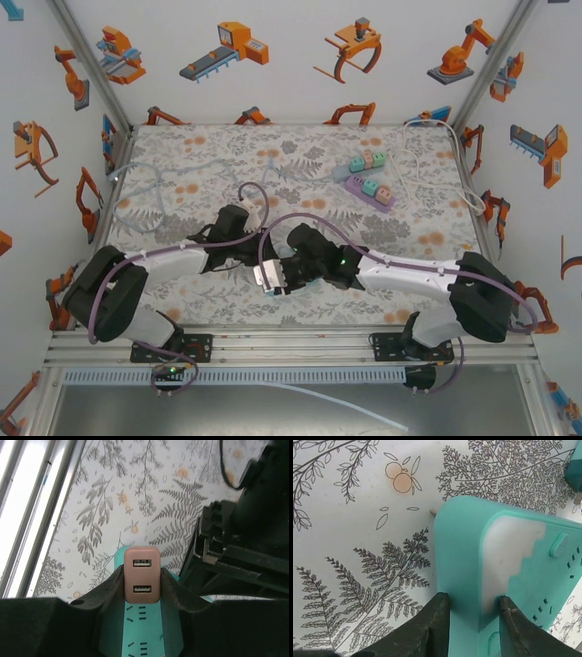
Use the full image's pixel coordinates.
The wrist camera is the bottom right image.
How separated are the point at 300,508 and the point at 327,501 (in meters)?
0.012

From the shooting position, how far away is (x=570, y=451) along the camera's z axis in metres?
0.217

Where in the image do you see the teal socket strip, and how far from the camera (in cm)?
(518,570), 14.5 cm

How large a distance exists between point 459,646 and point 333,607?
65 millimetres

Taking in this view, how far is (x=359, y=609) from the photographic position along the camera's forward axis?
154 mm

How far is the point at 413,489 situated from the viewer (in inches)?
6.21

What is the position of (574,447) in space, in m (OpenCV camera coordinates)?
(0.105, -0.077, 0.219)

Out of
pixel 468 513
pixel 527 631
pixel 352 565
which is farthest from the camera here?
pixel 352 565

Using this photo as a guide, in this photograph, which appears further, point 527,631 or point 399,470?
point 399,470

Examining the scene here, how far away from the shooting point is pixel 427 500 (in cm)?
16.3

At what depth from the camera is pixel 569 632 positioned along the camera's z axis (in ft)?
0.868

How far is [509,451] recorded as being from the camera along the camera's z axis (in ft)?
0.611

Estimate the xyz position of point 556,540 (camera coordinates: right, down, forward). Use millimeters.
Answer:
(67, -4, 162)

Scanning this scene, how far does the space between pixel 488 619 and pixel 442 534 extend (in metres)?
0.046

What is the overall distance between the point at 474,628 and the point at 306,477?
9.9cm

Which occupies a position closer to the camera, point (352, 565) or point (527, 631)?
point (527, 631)

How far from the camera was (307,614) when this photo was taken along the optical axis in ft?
0.464

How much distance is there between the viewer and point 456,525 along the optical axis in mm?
129
